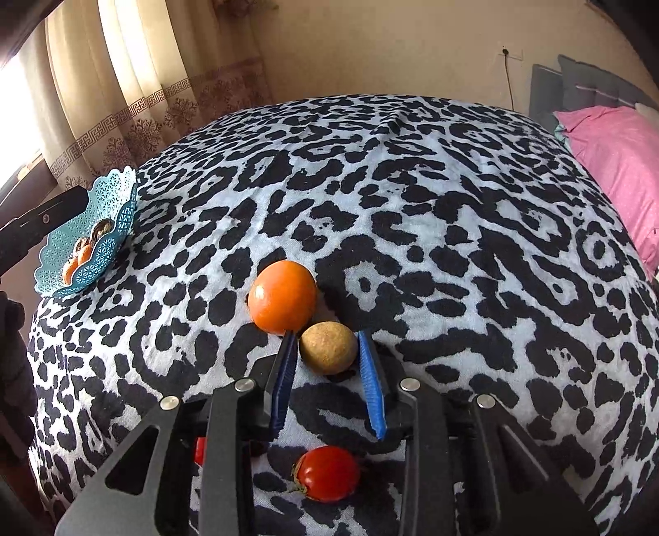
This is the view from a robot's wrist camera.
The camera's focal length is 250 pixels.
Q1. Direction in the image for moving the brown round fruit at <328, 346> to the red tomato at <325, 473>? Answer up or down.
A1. down

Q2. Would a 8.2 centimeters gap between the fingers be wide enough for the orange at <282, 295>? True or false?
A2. true

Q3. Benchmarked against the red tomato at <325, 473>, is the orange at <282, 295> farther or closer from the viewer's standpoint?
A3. farther

